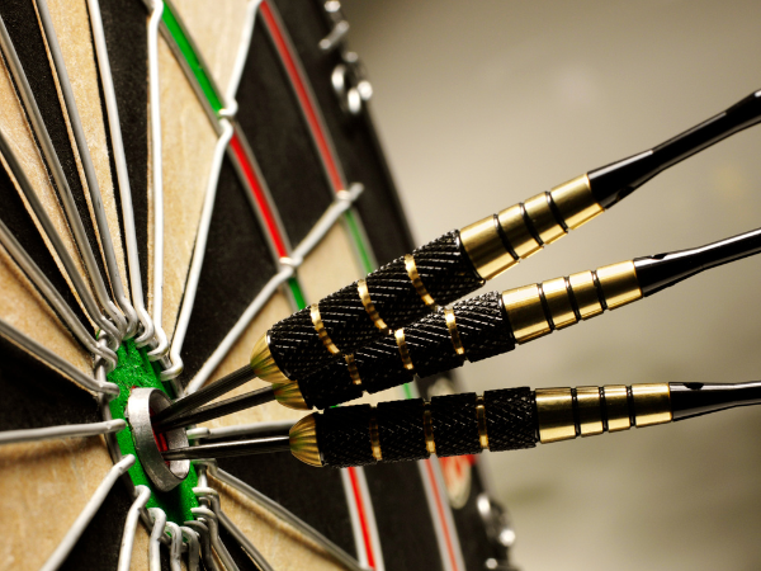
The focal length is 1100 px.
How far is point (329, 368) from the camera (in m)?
0.175
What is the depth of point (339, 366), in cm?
17.5
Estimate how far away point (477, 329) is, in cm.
16.8
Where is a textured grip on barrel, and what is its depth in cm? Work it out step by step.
Location: (378, 300)
Opposite edges: (275, 358), (469, 259)
Size in the image = √((469 − 275)² + (358 − 259)²) = 218 px
Physical size ≈ 3.4 cm
Depth = focal length × physical size ÷ size in the image = 1100 × 3.4 ÷ 218 = 17.2 cm
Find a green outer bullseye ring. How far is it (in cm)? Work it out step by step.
Location: (124, 439)
Opposite edges: (121, 344), (178, 523)
Size in the image = √((178 − 121)² + (523 − 344)²) = 188 px
Physical size ≈ 3.4 cm
Depth = focal length × physical size ÷ size in the image = 1100 × 3.4 ÷ 188 = 19.9 cm
